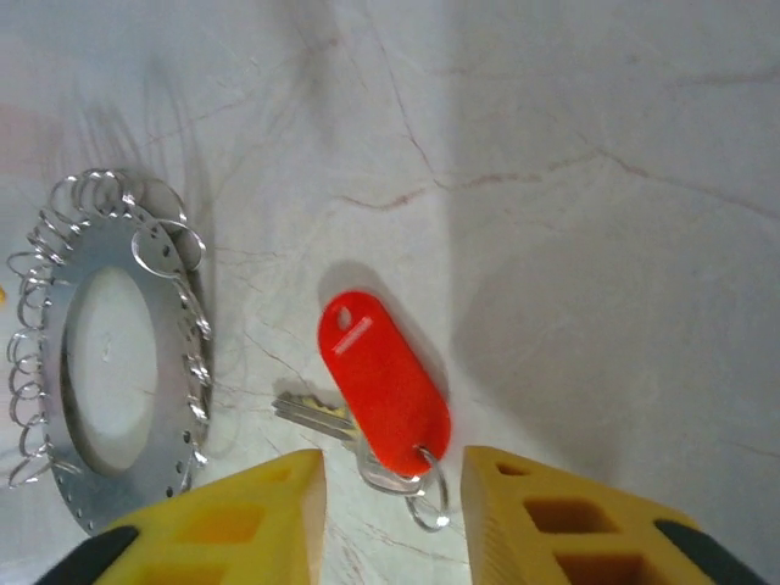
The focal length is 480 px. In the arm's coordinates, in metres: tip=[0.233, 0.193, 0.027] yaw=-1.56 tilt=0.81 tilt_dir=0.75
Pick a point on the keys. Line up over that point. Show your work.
Keys: pixel (385, 384)
Going straight down, the gripper lands at: (430, 460)
Offset right in the image ≈ -0.012 m
Offset up in the image ≈ 0.016 m
Image right, in the arm's axes = (cos(yaw), sin(yaw)) = (cos(-1.56), sin(-1.56)) = (0.011, -1.000)
Image up, in the arm's axes = (-sin(yaw), cos(yaw)) = (1.000, 0.011)
Move = offset right * image right + offset up * image up = -0.012 * (0.011, -1.000) + 0.016 * (1.000, 0.011) = (0.016, 0.012) m
New position = tip + move = (0.233, 0.193) + (0.016, 0.012) = (0.249, 0.205) m
Length of the move = sqrt(0.016^2 + 0.012^2) = 0.02000 m
Already lined up (within 0.02 m)? 0.02000 >= 0.02, so no
